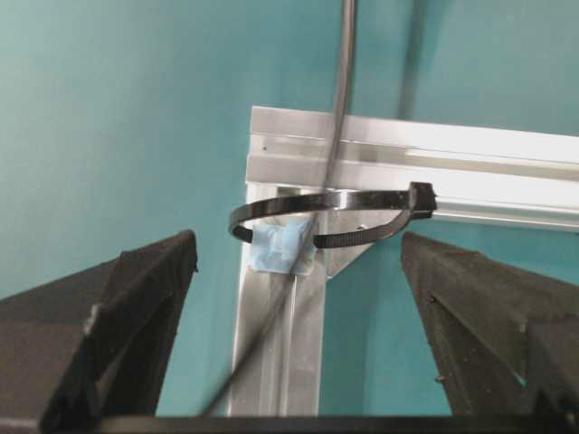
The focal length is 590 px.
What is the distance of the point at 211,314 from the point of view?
0.218m

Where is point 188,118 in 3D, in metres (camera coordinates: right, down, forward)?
(-0.039, -0.043, 0.238)

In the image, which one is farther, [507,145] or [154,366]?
[507,145]

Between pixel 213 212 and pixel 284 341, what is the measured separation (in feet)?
0.203

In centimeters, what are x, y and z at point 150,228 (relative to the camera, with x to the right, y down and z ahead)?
(-5.2, 0.1, 22.5)

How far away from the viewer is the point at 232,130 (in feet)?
0.778

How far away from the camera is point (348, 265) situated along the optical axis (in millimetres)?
225

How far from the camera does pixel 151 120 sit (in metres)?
0.237

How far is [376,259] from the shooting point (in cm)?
22.7

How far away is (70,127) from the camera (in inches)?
9.22

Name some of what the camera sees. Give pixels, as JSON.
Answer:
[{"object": "wire", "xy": [343, 81]}]

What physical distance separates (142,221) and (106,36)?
82mm

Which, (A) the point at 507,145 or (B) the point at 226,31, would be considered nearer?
(A) the point at 507,145

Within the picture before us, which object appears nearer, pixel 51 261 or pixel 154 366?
pixel 154 366

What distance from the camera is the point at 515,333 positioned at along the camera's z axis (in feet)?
0.279

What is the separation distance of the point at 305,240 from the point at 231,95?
0.080 meters

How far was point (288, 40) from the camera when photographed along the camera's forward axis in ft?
0.816

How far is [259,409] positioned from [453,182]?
0.337 feet
